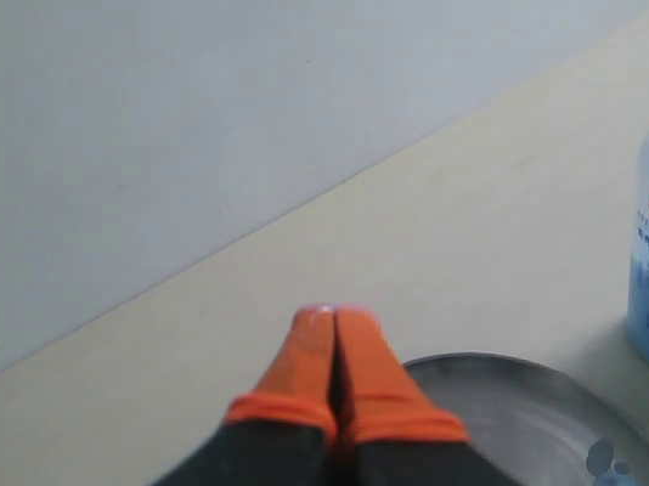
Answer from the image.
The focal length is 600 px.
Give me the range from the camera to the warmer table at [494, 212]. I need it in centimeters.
62.5
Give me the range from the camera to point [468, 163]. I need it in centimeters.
70.6
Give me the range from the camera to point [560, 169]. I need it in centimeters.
65.3
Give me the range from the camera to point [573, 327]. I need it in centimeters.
49.3
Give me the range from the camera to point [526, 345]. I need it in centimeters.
49.1
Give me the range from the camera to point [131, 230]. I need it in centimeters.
62.4
